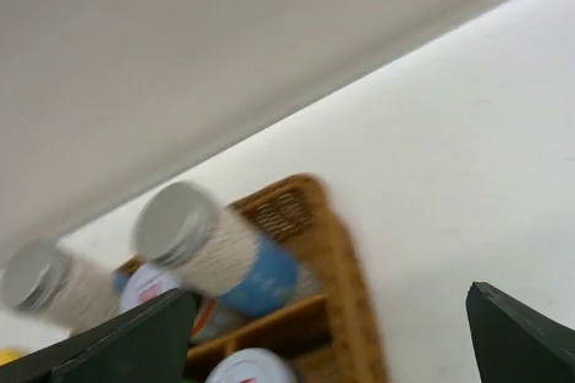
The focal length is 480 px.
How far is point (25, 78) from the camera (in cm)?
52.6
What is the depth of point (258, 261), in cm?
33.0
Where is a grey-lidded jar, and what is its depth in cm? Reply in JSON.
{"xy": [51, 284], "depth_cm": 35.0}
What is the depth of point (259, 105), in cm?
60.1
